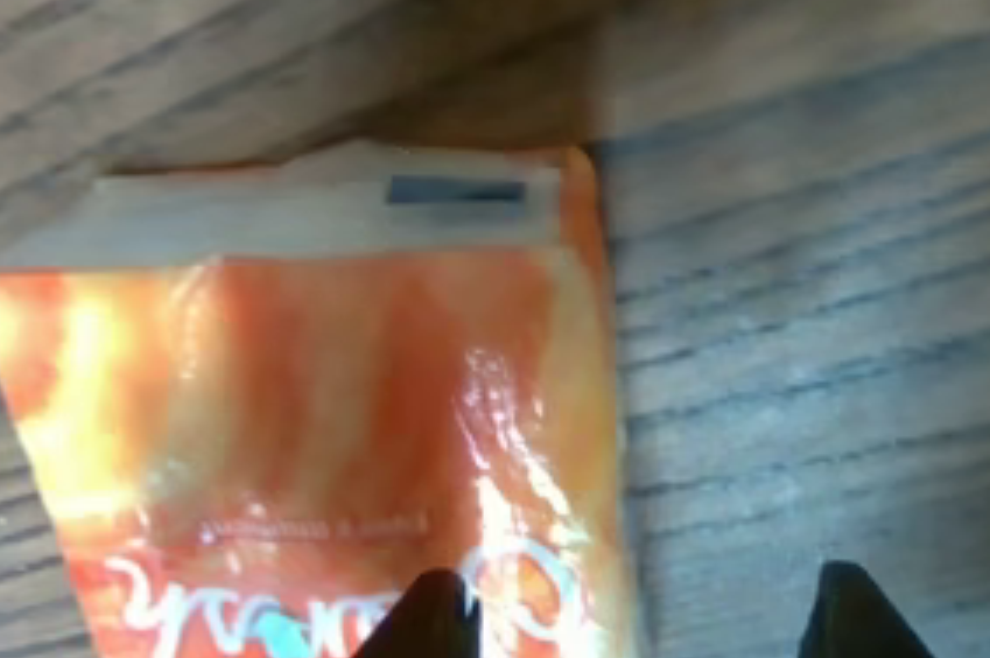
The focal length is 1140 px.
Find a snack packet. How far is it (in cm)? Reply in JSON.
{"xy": [302, 348], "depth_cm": 9.0}
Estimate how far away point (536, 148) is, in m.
0.11
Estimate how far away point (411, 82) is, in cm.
10.8
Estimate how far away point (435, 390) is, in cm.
9.1
